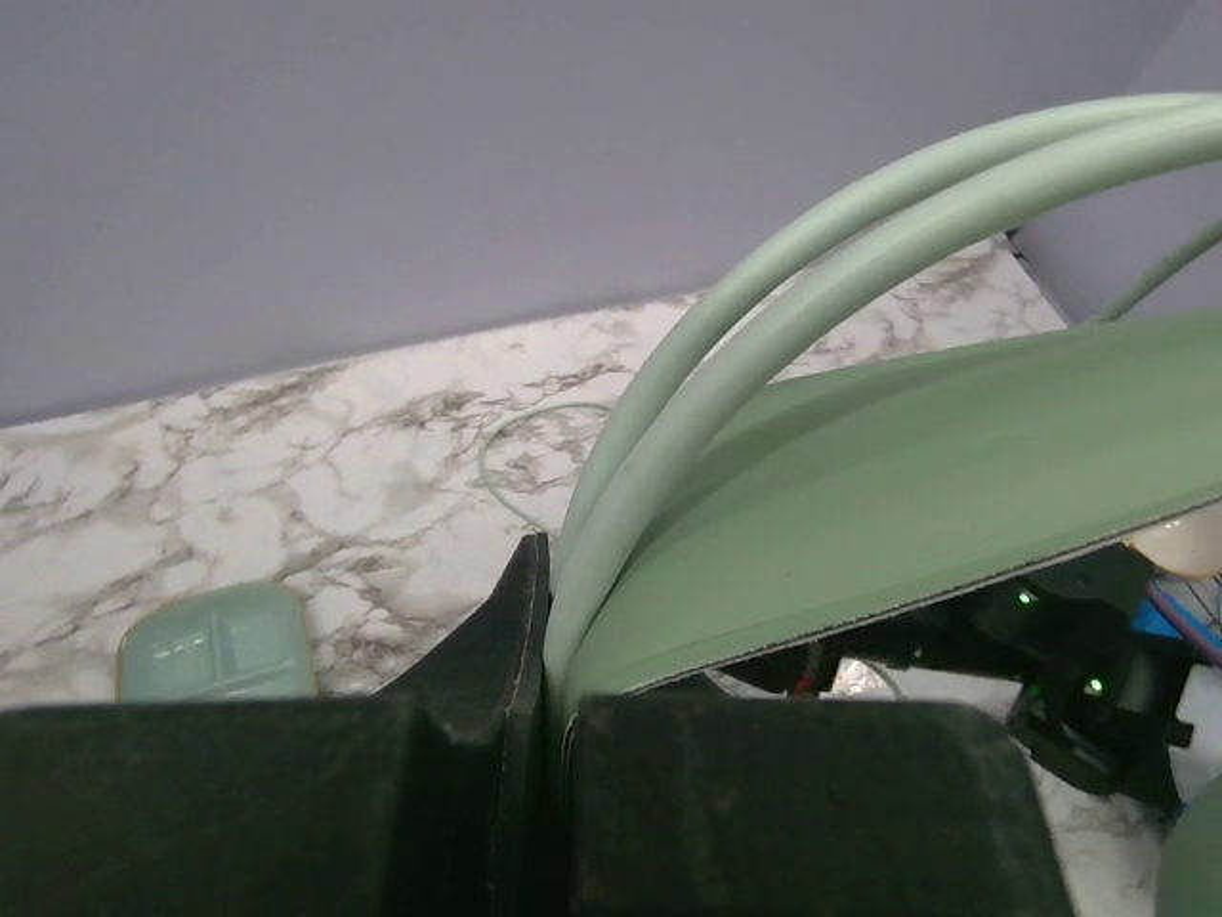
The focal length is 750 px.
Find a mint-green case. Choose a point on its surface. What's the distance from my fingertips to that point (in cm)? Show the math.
Where the fingertips would meet: pixel (583, 562), depth: about 14.9 cm
Mint-green case: pixel (222, 644), depth: about 57.6 cm
Ahead = object depth - fingertip depth = 57.6 - 14.9 = 42.7 cm
Right of the fingertips: about -29.9 cm
Down from the fingertips: about 11.9 cm
Total distance = sqrt(ahead^2 + right^2 + down^2) = sqrt(42.7^2 + (-29.9)^2 + 11.9^2) = 53.5 cm
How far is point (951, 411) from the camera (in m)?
0.09
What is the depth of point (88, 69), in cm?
44.9
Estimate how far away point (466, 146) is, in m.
0.58
